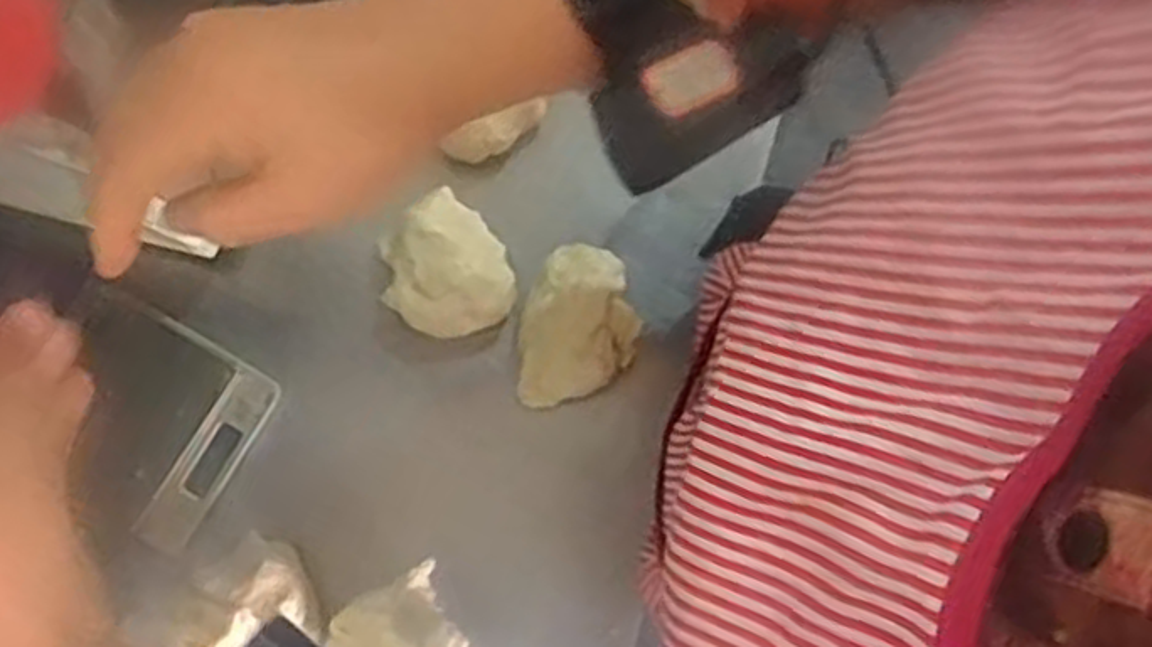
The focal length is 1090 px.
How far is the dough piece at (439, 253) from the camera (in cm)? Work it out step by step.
Endpoints: (447, 186), (447, 339)
Actual size: about 8.3 cm
Size in the image = 339 - 186 = 153 px
Depth = focal length * actual size / size in the image = 1090 * 8.3 / 153 = 59.1 cm
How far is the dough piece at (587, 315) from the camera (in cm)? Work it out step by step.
Endpoints: (577, 242), (577, 399)
Actual size: about 8.5 cm
Size in the image = 399 - 242 = 157 px
Depth = focal length * actual size / size in the image = 1090 * 8.5 / 157 = 59.0 cm
